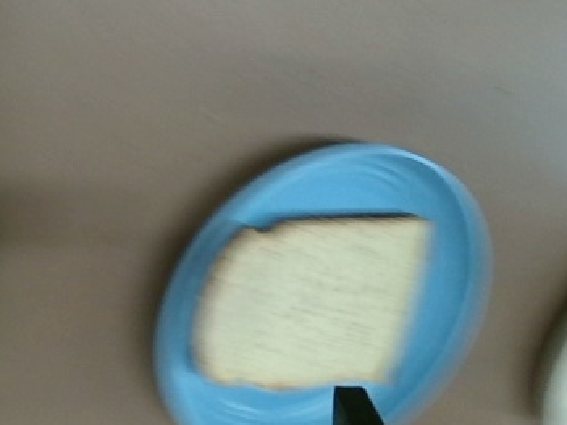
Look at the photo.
The slice seen at (x=317, y=302) lies ahead of the gripper tips, along the gripper axis, by 18.4 cm.
The plate seen at (x=202, y=393) lies ahead of the gripper tips, along the gripper axis, by 17.2 cm.
Compared with the fingertips, the slice seen at (x=317, y=302) sits off to the side by 8.1 cm right.
Centering the tool tip on the plate seen at (x=202, y=393) calls for a sideways translation of 1.7 cm right.
